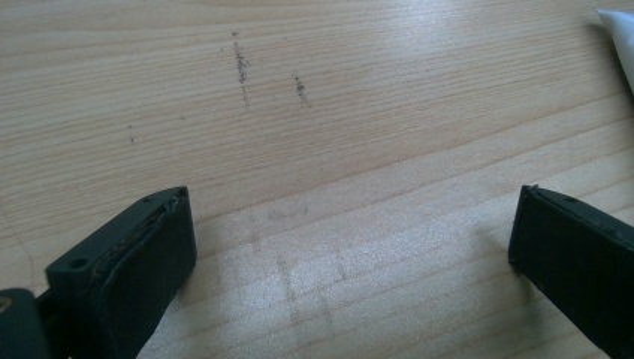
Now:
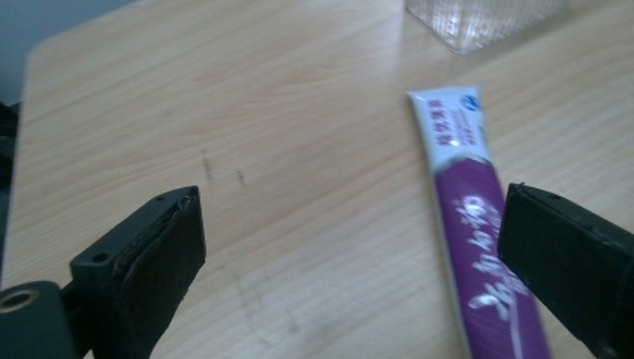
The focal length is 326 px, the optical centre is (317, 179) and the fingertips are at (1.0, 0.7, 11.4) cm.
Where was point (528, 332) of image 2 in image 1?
out of view
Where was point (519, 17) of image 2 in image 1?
out of view
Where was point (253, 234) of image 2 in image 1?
[319, 188]
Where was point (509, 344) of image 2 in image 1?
out of view
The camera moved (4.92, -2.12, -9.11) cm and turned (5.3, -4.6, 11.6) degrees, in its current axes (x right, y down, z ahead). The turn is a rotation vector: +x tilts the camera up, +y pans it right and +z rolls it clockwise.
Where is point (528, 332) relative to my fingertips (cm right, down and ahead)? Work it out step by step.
In image 1: out of view, so can't triangulate
Depth by eye ≈ 12.9 cm
Right of the camera ≈ 8.5 cm
Down from the camera ≈ 6.1 cm
From the fingertips = (right, down, depth) - fingertips = (8.5, 6.1, 12.9) - (1.0, 0.7, 11.4) = (7.5, 5.4, 1.5) cm
If I closed now, would that point be between the fingertips? no
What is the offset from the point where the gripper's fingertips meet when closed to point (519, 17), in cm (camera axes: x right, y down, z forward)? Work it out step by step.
In image 1: out of view, so can't triangulate
Depth by eye ≈ 23.3 cm
Right of the camera ≈ 14.6 cm
Down from the camera ≈ -11.8 cm
From the fingertips = (right, down, depth) - fingertips = (14.6, -11.8, 23.3) - (1.0, 0.7, 11.4) = (13.6, -12.5, 11.9) cm
If I closed now, would that point be between the fingertips? no
